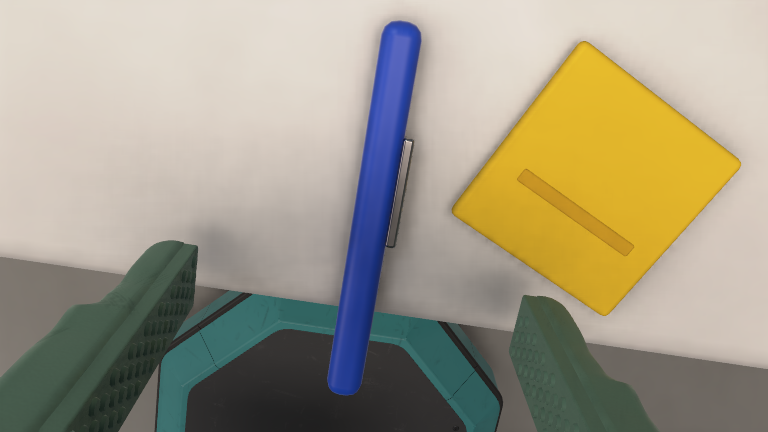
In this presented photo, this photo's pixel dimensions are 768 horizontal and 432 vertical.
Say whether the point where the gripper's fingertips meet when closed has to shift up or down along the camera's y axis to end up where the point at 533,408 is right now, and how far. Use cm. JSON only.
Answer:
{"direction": "down", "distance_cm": 2.0}

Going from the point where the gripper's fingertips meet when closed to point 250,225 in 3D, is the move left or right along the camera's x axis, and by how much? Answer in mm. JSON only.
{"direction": "left", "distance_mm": 30}

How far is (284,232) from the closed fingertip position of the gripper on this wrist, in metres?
0.030

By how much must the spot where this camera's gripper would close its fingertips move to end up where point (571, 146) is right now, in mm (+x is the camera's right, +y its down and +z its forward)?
(54, -39, 3)

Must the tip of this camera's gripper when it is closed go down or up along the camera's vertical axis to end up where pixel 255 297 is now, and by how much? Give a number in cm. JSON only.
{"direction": "down", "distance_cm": 8.2}

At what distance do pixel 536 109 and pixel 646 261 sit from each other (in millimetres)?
53

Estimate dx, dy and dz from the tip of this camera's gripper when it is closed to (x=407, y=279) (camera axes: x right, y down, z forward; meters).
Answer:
(0.013, -0.003, 0.019)

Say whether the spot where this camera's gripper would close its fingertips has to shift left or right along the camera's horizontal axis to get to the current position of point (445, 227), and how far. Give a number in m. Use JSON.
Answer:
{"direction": "right", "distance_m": 0.023}

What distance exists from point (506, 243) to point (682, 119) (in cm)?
5.4

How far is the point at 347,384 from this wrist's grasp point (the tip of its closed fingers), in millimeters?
34

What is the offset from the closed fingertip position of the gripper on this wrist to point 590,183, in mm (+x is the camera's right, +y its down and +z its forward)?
(60, -29, 6)

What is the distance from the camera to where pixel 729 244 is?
0.183 meters

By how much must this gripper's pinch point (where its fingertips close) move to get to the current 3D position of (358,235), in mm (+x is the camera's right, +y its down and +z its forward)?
(0, -16, 7)

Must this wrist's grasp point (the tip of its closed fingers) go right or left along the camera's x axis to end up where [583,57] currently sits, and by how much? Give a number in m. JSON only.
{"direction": "right", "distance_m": 0.055}

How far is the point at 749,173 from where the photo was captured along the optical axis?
0.579 feet

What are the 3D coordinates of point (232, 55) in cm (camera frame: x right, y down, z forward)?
(-3.8, -4.0, 16.6)

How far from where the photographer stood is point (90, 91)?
0.555 ft

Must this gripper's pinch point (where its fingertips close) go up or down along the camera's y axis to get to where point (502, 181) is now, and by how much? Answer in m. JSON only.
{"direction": "up", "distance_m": 0.030}

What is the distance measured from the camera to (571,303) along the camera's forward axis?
7.43 inches

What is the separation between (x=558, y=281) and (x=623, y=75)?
5.7 cm
